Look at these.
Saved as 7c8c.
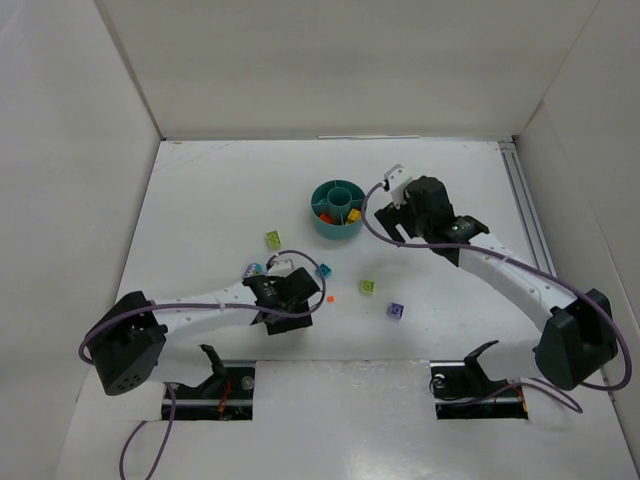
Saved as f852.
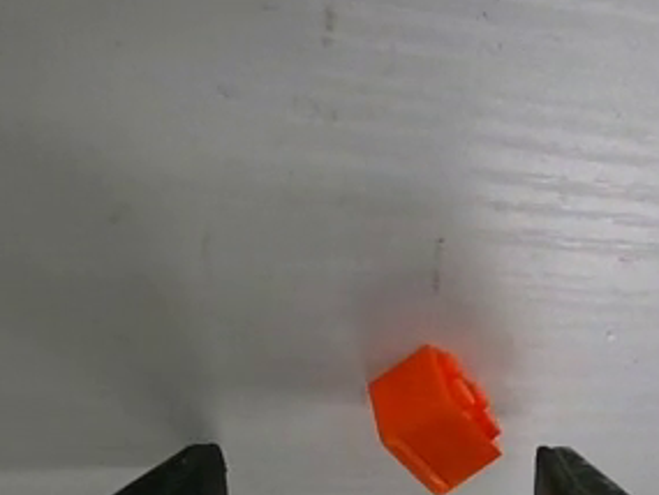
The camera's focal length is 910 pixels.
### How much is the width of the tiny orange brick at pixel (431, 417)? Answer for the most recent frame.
~1.8 cm

